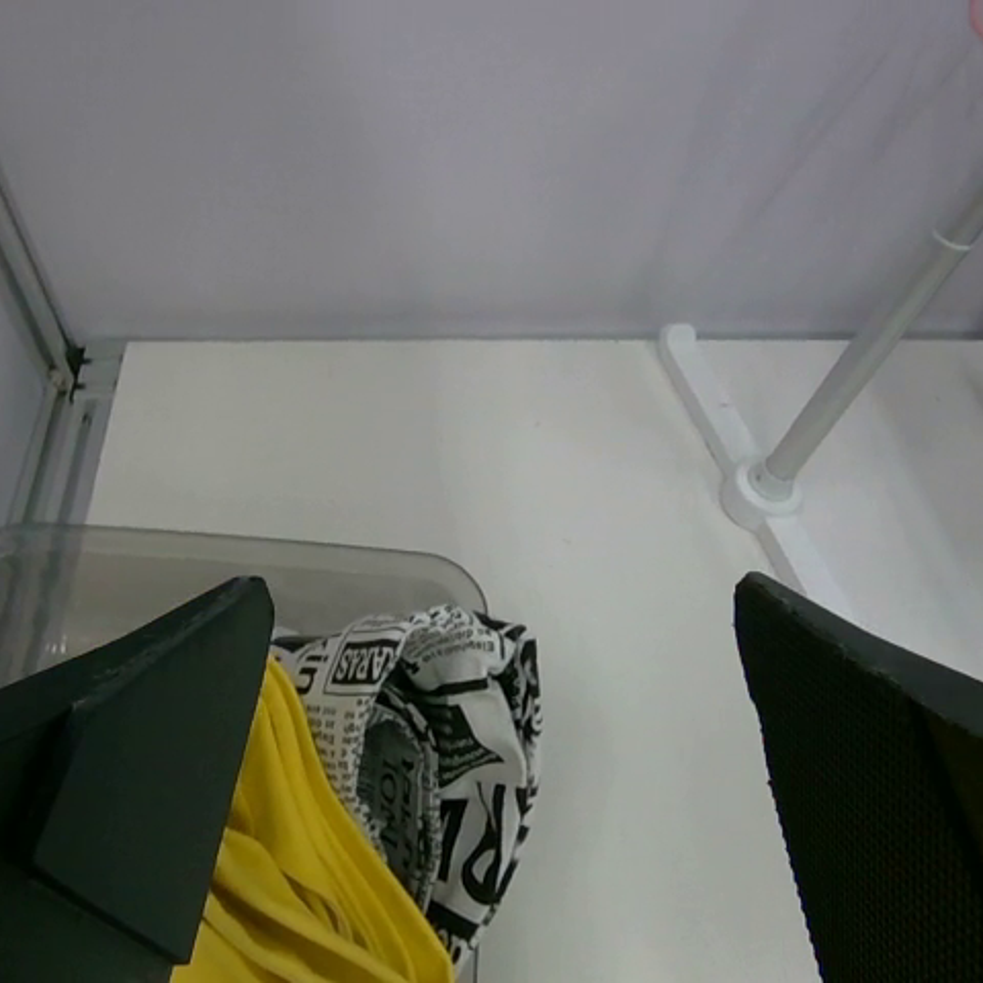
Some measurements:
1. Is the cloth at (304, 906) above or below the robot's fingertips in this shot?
Below
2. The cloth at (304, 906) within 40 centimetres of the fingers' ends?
Yes
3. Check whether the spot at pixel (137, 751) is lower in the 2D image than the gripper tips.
Yes
